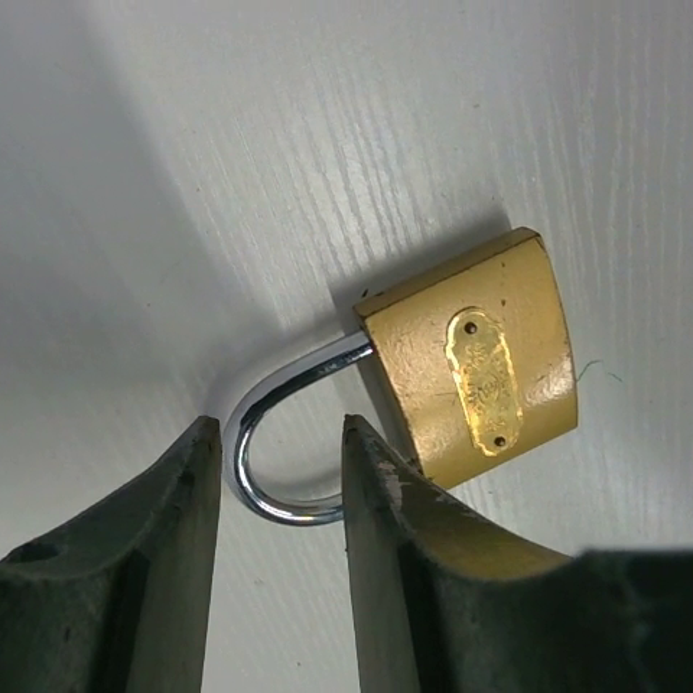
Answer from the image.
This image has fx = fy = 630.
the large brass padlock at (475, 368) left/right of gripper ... Right
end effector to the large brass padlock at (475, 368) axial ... 0.019 m
